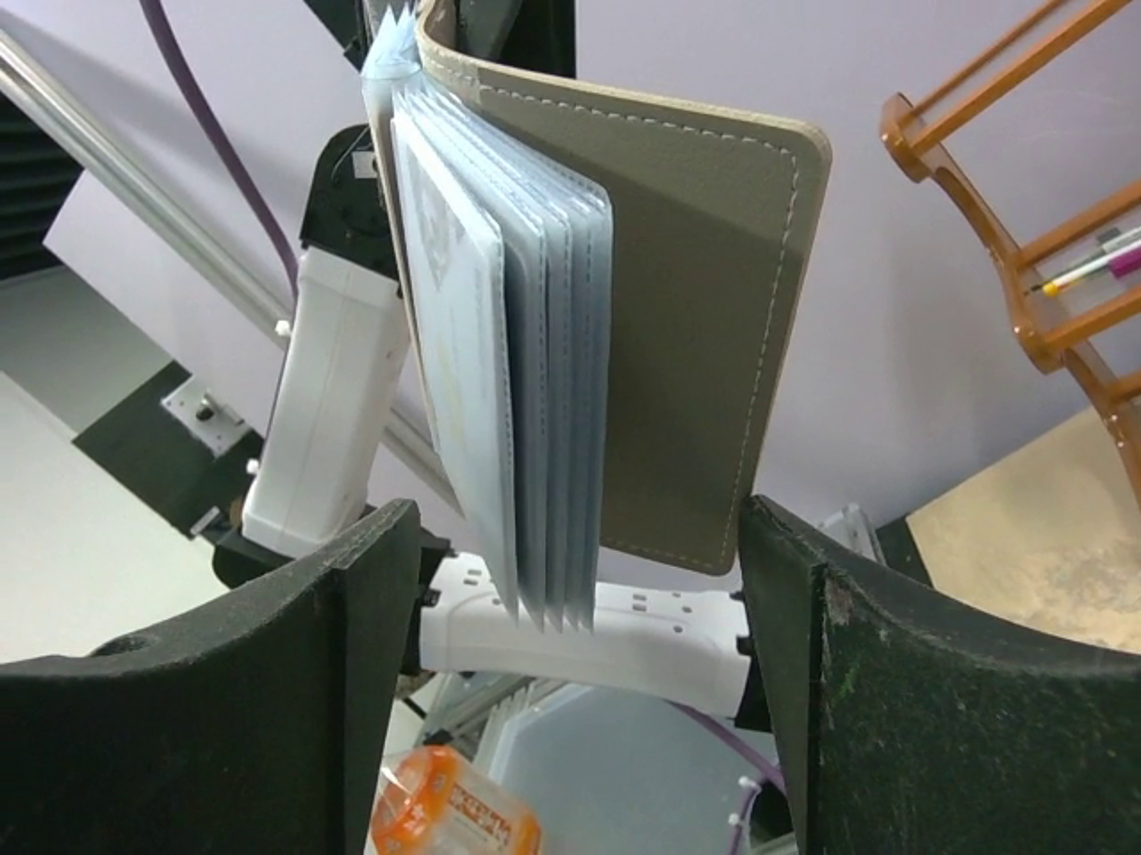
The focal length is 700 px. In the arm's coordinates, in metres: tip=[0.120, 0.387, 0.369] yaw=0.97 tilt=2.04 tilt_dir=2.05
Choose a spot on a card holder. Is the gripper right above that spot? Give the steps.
Card holder: at (715, 187)
Where the gripper would land: (606, 541)
Error right in the image ≈ 0.060 m
Error up in the image ≈ -0.023 m (as if seen from straight overhead; perspective puts the point's pixel above the landing spot)
Image right, in the arm's axes = (cos(yaw), sin(yaw)) = (cos(0.97), sin(0.97)) = (0.565, 0.825)
Image up, in the arm's axes = (-sin(yaw), cos(yaw)) = (-0.825, 0.565)
Move = error right × image right + error up × image up = 0.060 × (0.565, 0.825) + (-0.023) × (-0.825, 0.565) = (0.053, 0.037) m
Target = tip + move = (0.120, 0.387) + (0.053, 0.037) = (0.173, 0.424) m
Distance to move = √(0.053² + 0.037²) = 0.065 m
Lined up (within 0.02 m)? 0.065 ≥ 0.02, so no
